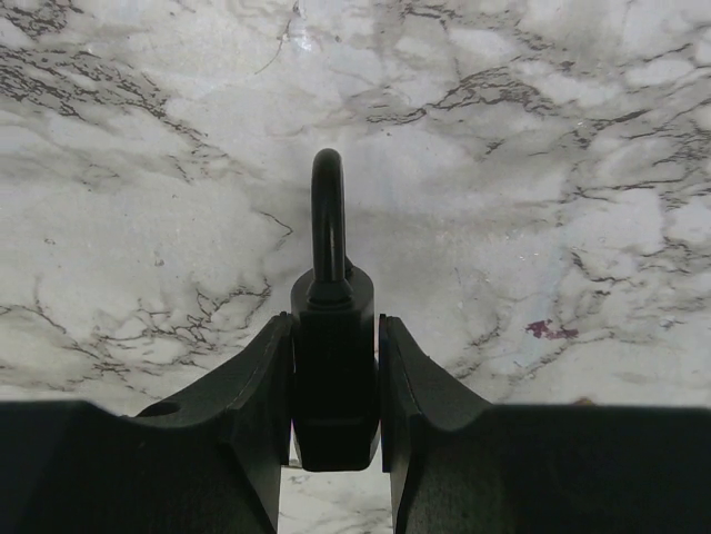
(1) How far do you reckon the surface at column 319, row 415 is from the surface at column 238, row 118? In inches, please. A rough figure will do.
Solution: 4in.
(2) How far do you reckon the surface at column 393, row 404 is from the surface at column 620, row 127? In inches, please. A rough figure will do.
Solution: 6in.
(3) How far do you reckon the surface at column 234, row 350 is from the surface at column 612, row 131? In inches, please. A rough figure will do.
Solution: 7in.
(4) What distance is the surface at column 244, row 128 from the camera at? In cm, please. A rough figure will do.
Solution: 16cm.
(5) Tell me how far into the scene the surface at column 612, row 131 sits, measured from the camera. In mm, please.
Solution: 164mm.
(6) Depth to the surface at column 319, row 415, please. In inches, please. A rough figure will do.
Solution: 5in.
